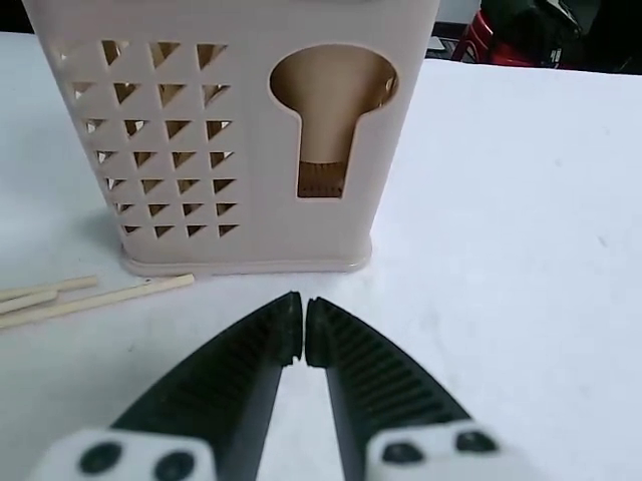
Please tell me the depth of point (138, 271) as seen from the camera. Use cm. Just the number. 24.4
Could you tell me how far apart point (516, 405) and point (341, 134) really are? Use cm. Just the number. 15.3
How far away does point (117, 142) sit from the point where this was shot? Use cm. Just the number. 18.3
I want to know how far point (181, 144) is from the camera. Use cm. Just the number. 18.5
